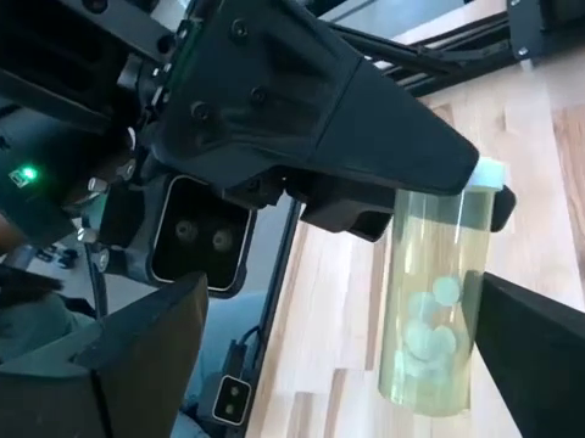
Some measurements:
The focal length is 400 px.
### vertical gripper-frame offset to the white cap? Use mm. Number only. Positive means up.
+31

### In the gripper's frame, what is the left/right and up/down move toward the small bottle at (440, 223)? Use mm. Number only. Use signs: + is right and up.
+24, +21

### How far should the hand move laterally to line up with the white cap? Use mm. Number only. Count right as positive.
+35

